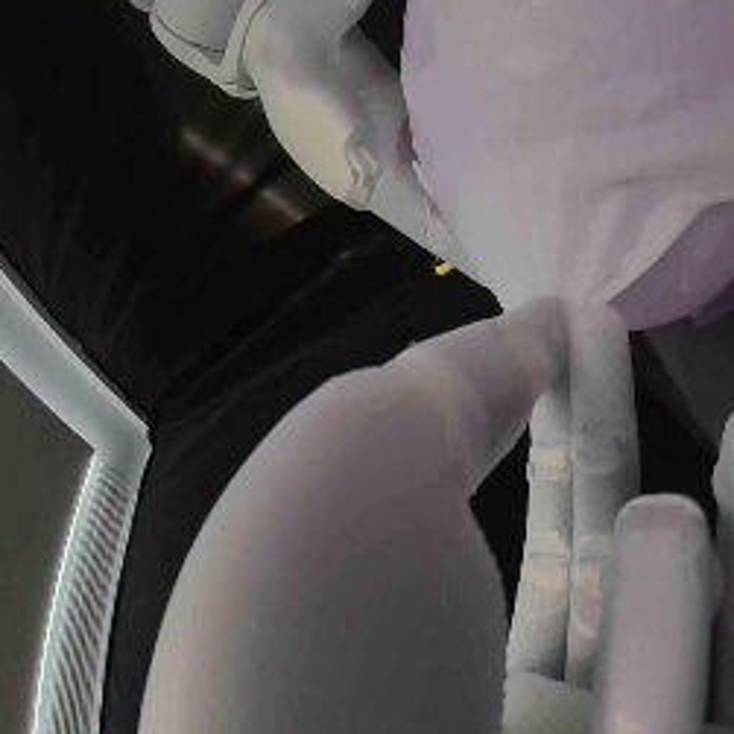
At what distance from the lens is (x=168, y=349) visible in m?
1.329

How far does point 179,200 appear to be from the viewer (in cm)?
109.2

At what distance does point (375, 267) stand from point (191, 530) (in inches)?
29.46

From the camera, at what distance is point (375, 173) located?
20.8 centimetres

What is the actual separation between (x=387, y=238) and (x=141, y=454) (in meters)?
1.047

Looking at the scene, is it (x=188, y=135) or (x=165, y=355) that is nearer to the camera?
(x=188, y=135)

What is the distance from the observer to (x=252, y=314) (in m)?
1.281

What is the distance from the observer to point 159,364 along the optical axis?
135.7 centimetres

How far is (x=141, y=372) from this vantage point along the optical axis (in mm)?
1370

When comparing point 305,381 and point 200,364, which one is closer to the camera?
point 305,381

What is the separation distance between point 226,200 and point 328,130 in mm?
1008

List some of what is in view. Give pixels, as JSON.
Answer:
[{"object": "sheet face mask", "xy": [615, 51]}]

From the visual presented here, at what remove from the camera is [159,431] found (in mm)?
1466

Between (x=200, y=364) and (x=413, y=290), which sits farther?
(x=200, y=364)

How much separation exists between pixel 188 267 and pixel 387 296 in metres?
0.617

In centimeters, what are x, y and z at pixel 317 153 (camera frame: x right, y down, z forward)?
(-3.1, -9.4, 21.8)

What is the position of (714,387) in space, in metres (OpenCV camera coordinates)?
(0.243, -0.002, 0.210)

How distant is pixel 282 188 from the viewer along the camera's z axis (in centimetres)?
109.0
